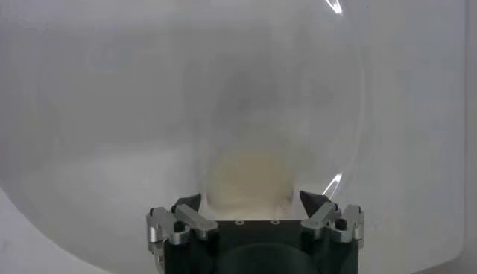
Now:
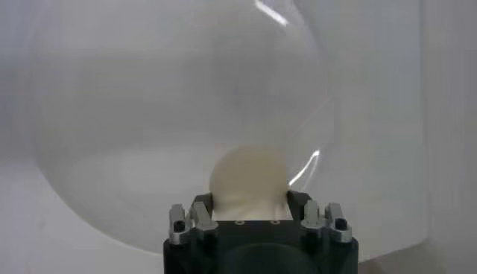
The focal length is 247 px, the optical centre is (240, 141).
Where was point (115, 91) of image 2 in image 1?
[99, 78]
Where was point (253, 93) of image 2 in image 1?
[269, 84]
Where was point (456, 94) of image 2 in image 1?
out of view
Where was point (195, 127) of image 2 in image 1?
[199, 125]
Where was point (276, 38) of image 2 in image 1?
[299, 15]
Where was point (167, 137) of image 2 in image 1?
[164, 137]
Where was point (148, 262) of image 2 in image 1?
out of view
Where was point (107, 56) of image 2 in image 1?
[88, 33]
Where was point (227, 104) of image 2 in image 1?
[239, 97]
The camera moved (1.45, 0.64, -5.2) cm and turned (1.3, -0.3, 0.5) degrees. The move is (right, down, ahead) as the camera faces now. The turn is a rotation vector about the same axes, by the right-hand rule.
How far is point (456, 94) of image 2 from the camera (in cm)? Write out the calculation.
In image 1: out of view, so can't triangulate
Estimated depth ≈ 32.8 cm
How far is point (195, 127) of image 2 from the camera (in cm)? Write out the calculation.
In image 1: (199, 125)
Lens distortion: small
With the camera's turn undone = (199, 125) rotated by (-1.3, 0.3, -0.5) degrees = (200, 131)
Parallax in x = 200 − 195 = 5 px, too small to triangulate
Estimated depth ≈ 27.5 cm
